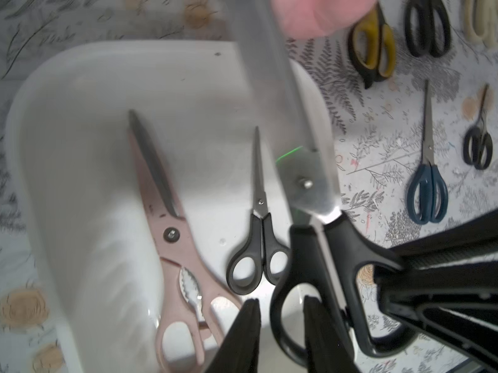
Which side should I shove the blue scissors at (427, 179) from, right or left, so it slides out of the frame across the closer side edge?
left
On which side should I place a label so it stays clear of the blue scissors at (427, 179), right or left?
left
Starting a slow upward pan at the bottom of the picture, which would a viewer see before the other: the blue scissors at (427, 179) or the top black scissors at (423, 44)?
the blue scissors
